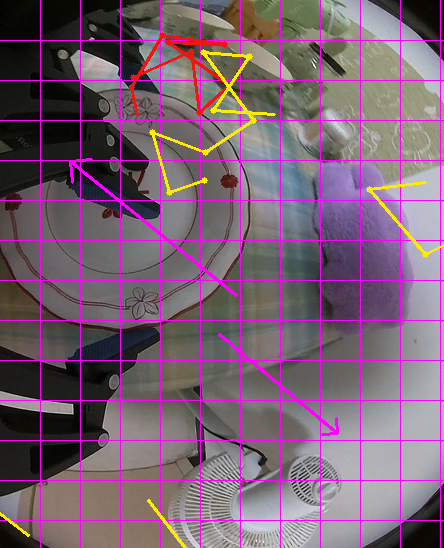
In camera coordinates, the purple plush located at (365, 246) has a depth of eighteen centimetres.
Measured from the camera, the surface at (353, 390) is twenty-five centimetres away.
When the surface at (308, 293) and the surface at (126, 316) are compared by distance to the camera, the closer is the surface at (126, 316).
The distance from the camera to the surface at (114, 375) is seven centimetres.
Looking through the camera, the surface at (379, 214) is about seventeen centimetres away.
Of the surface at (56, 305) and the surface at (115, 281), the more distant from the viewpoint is the surface at (115, 281).
